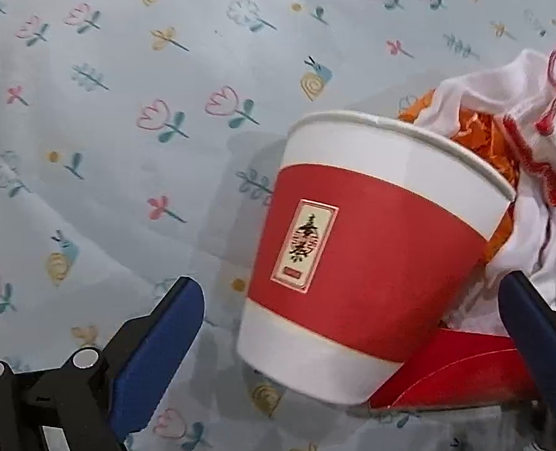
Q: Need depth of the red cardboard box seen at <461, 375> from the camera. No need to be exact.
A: It's 12 cm away.
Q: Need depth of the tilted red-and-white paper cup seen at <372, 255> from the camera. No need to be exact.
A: It's 11 cm away.
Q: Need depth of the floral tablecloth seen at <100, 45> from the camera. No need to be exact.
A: It's 15 cm away.
